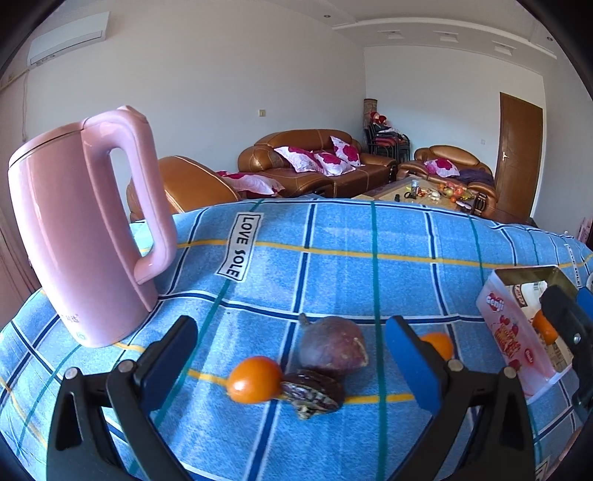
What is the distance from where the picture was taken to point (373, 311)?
0.665 feet

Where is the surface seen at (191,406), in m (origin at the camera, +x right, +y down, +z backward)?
(-0.073, 0.113, -0.128)

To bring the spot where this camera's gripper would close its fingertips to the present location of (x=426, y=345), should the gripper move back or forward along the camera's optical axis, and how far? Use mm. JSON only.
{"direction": "back", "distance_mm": 54}

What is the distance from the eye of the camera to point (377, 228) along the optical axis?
25.8 cm

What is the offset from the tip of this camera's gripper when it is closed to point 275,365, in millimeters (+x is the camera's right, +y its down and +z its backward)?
(-10, 41, -9)

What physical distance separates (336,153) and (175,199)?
231.3 cm

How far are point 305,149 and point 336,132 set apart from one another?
81.8 cm

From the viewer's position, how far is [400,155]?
10.484 ft

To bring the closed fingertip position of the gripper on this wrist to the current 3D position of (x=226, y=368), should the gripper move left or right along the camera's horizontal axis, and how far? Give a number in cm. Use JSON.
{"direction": "left", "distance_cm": 4.9}

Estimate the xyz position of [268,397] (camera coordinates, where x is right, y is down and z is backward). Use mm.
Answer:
(-14, 96, -129)

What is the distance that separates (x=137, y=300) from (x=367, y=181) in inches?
103.05

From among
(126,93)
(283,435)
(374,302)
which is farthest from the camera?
(126,93)

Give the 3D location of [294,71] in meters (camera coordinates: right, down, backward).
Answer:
(0.060, -2.353, -2.248)

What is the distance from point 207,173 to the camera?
0.936 m

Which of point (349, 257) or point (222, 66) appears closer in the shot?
point (349, 257)

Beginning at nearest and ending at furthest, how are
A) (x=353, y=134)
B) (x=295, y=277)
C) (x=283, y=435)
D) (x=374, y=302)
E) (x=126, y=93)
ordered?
(x=283, y=435), (x=374, y=302), (x=295, y=277), (x=126, y=93), (x=353, y=134)

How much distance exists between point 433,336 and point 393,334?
0.079 m

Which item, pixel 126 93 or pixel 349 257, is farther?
pixel 126 93

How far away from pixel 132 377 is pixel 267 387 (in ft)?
0.305

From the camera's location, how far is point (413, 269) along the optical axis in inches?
9.05

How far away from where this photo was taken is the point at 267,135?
237.0 centimetres

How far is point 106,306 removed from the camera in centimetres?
16.1

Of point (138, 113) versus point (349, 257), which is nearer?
point (138, 113)

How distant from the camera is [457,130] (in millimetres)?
2599

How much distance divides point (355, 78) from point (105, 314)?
14.835 ft

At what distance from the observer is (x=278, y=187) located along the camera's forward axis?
1.519 meters

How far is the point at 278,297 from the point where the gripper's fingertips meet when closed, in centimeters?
9.3
